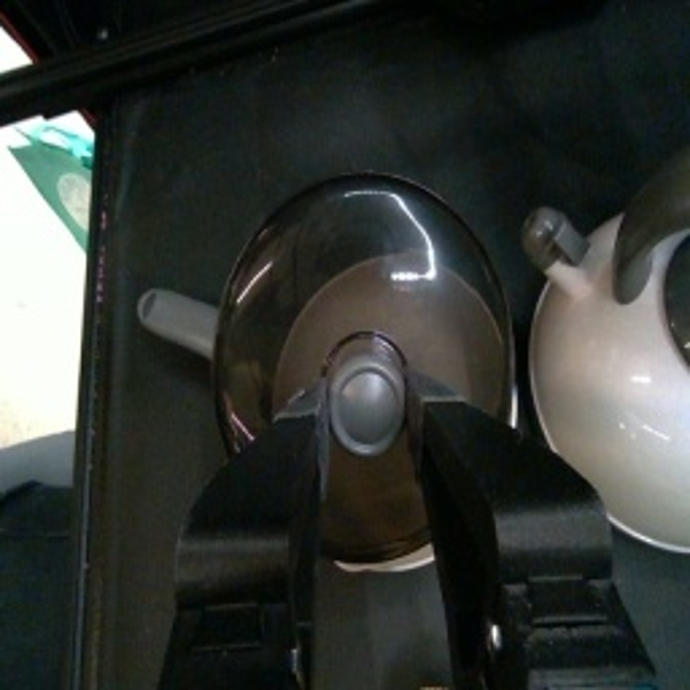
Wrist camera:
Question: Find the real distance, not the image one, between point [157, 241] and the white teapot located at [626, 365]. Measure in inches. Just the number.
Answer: 11.3

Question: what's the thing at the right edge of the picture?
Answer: a shiny pale kettle

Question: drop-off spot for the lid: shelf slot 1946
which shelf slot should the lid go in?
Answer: the lid should go in shelf slot 1946.

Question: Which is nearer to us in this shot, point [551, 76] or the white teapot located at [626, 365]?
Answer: white teapot located at [626, 365]

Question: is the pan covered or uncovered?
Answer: covered by a lid

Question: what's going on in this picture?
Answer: a black gripper is at the knob of a see-through lid on a pan with a grey handle, next to a pale kettle on a dark surface.

